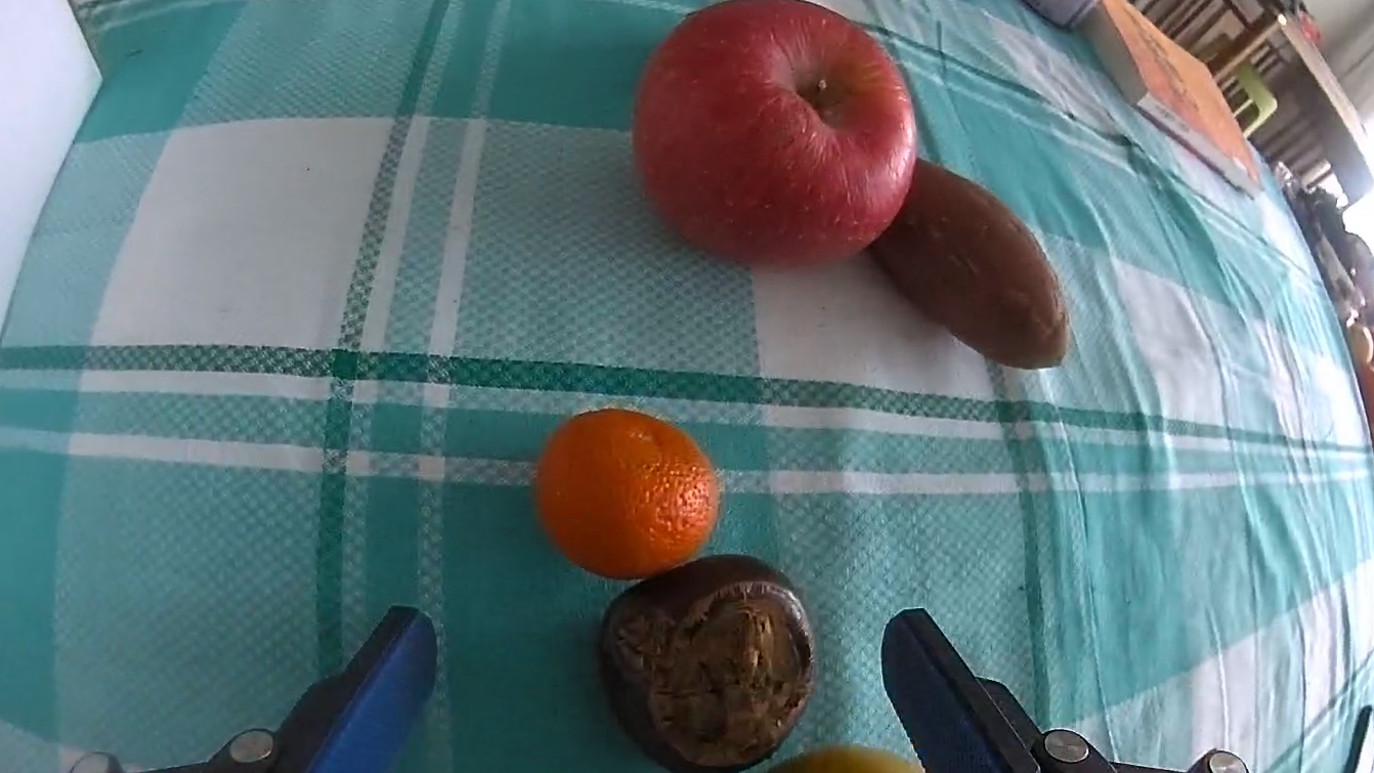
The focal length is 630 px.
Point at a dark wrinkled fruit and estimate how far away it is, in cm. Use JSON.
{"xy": [707, 645], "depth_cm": 10.4}
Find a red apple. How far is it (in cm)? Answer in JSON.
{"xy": [770, 119], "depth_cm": 11.1}
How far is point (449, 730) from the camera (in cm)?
11.2
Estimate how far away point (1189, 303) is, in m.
0.226
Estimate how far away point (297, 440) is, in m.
0.121
